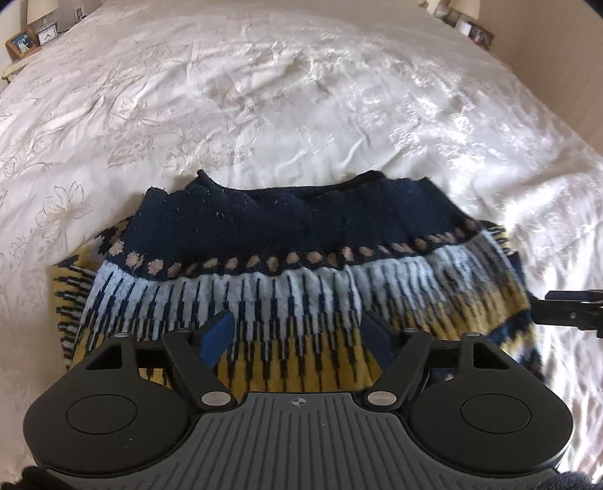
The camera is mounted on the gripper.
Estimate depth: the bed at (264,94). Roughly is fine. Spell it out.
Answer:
three hundred twenty-two millimetres
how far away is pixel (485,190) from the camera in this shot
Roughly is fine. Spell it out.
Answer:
two hundred ninety-six millimetres
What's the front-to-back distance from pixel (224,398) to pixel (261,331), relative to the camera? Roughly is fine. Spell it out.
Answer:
one hundred eleven millimetres
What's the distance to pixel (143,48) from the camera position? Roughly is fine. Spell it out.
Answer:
three hundred eighty-nine millimetres
